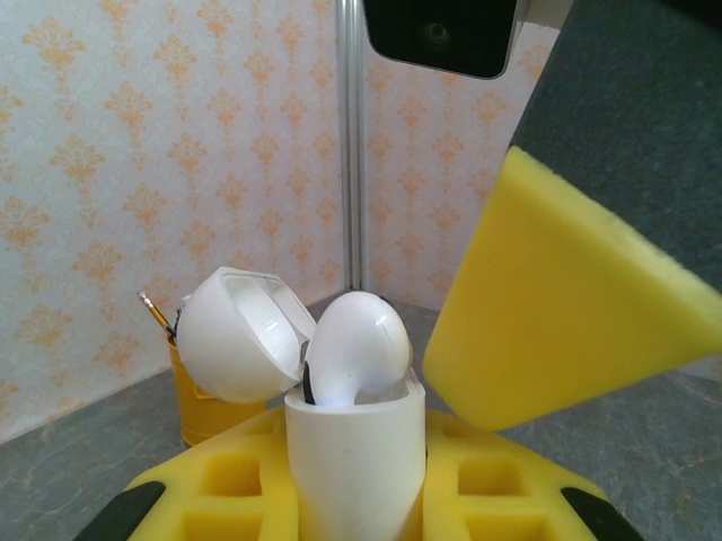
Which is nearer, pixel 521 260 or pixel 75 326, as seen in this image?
pixel 521 260

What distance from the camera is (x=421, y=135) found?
792 millimetres

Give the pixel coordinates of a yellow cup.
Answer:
(204, 395)

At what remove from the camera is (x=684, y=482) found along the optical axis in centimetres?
39.8

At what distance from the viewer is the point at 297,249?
825 mm

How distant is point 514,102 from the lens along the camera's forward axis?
0.681 m

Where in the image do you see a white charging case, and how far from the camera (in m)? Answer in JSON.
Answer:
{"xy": [352, 452], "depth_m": 0.059}

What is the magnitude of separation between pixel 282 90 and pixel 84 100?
0.315m

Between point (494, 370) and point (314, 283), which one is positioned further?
point (314, 283)

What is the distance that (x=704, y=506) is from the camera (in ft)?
1.224

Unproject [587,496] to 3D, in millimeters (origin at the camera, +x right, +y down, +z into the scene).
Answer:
(32, 31, 61)

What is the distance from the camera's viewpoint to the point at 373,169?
34.32 inches

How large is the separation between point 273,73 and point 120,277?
398 mm

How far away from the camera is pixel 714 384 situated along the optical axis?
0.546m

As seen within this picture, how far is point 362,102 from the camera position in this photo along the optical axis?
2.762 ft

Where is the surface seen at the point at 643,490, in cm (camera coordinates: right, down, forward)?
(25.6, 19.5, 39.0)

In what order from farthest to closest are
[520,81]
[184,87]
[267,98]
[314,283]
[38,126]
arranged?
[314,283] → [267,98] → [520,81] → [184,87] → [38,126]

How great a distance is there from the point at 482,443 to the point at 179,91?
2.124 ft

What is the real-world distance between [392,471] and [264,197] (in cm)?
72.0
